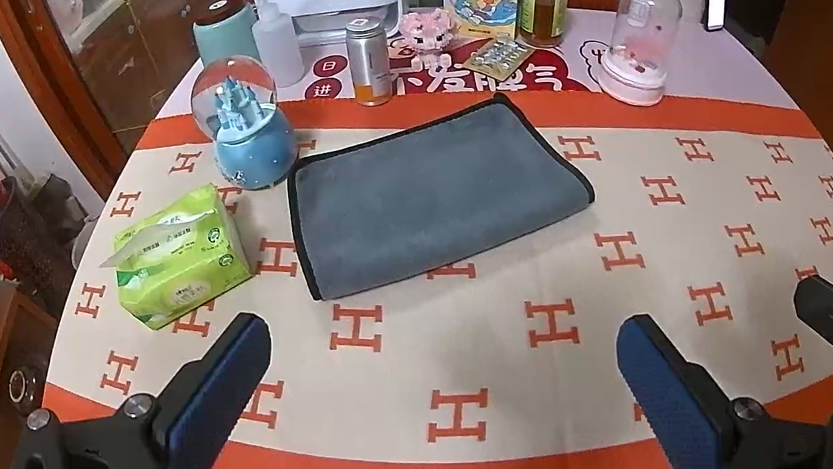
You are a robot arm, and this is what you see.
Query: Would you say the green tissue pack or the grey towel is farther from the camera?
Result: Of the green tissue pack and the grey towel, the one sitting further away is the grey towel.
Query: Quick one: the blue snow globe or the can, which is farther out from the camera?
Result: Between the can and the blue snow globe, the greater distance from the camera belongs to the can.
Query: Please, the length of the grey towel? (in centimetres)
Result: Tip to tip, the grey towel measures about 29.7 cm.
